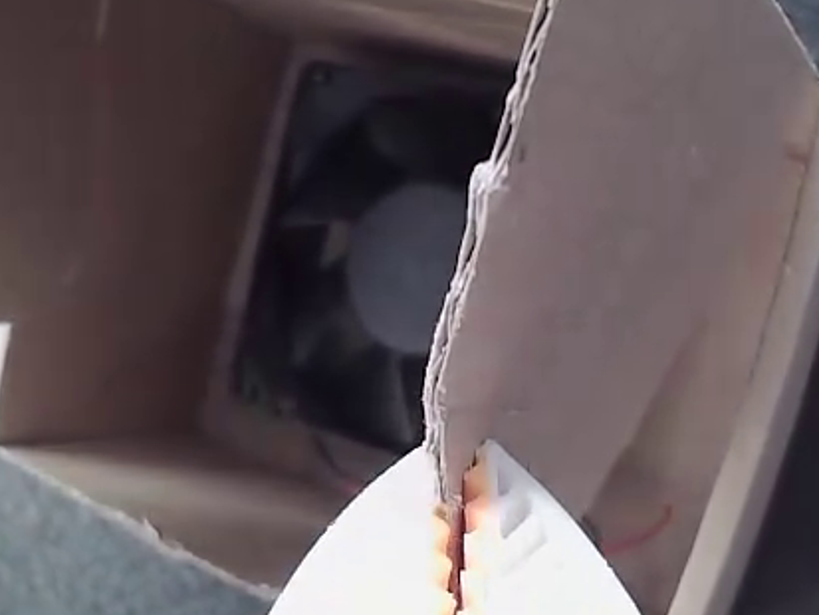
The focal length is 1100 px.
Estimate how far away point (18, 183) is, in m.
0.233
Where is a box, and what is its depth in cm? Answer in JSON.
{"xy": [62, 0], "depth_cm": 22.6}
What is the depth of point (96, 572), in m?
0.339
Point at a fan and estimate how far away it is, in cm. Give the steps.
Position in the image: (361, 235)
Opposite edges: (320, 426), (400, 94)
Size in pixels = √((400 - 320)² + (426 - 94)²) = 342 px
Actual size ≈ 9.0 cm
Distance = focal length × actual size / size in pixels = 1100 × 9.0 / 342 = 28.9 cm
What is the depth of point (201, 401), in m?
0.319
